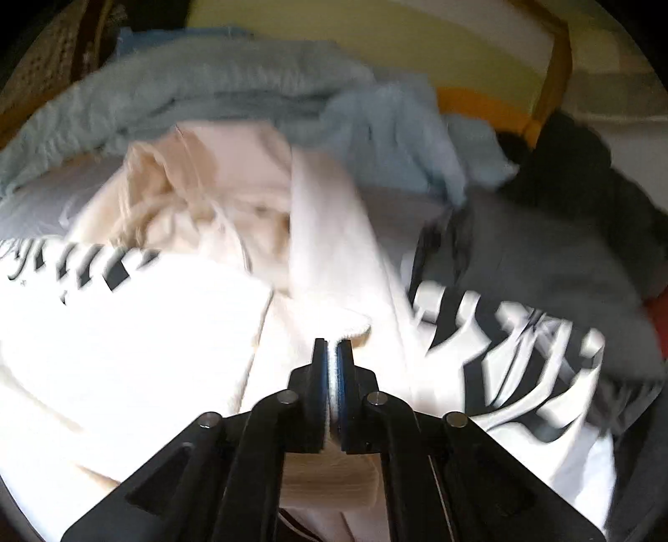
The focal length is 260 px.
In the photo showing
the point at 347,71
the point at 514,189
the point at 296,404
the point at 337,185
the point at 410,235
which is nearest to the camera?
the point at 296,404

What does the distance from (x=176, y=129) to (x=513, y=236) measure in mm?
354

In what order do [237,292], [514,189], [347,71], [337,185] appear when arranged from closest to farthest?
1. [237,292]
2. [337,185]
3. [514,189]
4. [347,71]

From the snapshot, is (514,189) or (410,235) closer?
(410,235)

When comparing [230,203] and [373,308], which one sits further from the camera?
[230,203]

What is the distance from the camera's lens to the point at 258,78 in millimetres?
411

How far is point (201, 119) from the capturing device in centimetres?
39.0

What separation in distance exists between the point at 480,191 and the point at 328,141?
247 mm

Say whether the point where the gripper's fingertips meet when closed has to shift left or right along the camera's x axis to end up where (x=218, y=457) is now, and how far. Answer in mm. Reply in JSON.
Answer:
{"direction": "left", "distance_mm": 33}

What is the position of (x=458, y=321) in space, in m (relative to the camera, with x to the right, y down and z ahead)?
(0.074, 0.023, 0.138)

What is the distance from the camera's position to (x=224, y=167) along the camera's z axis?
0.23 m

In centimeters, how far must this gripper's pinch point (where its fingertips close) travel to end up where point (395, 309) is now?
4.7

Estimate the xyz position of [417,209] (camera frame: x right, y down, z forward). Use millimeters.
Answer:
(123, -106, 350)

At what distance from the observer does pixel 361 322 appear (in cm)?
13.7

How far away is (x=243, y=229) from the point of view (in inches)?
6.80

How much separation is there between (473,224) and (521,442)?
5.80 inches

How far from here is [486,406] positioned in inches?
3.97

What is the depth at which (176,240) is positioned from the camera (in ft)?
0.59

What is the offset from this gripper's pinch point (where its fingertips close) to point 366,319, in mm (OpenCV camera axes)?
(17, -16, 9)

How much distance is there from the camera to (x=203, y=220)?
18.6cm

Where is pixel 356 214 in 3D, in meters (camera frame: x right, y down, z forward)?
(0.018, -0.052, 0.192)

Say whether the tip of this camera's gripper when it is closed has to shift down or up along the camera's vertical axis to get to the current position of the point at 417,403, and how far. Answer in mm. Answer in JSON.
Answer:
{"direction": "down", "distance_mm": 24}

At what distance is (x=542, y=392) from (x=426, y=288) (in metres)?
0.10

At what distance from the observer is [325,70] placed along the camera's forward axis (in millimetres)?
445

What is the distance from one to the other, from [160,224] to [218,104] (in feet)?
1.31

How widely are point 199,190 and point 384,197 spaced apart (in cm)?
24.9

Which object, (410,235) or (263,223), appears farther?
(410,235)
